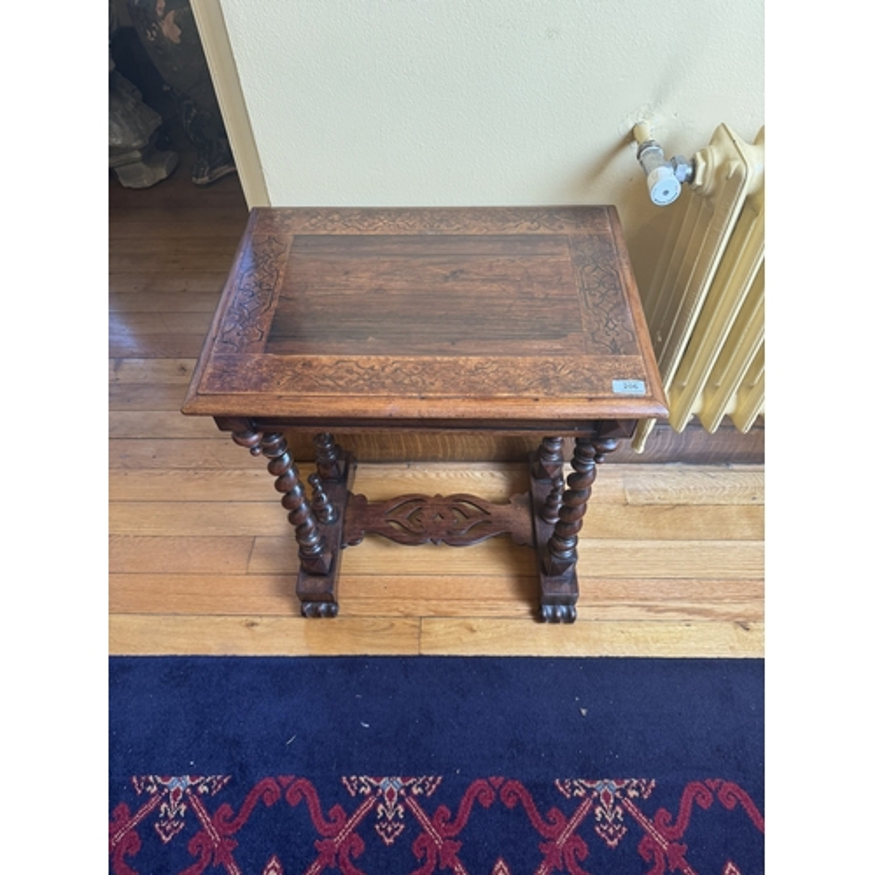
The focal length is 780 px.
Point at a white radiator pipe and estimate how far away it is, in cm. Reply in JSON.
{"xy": [660, 167], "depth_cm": 98.7}
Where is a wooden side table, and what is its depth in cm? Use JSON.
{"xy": [431, 368], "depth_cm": 92.9}
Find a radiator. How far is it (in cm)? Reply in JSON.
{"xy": [713, 293], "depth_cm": 109.3}
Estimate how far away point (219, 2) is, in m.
0.989
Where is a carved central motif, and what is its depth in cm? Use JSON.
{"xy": [438, 518], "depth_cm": 130.0}
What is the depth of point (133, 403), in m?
1.582
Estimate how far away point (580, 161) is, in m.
1.105
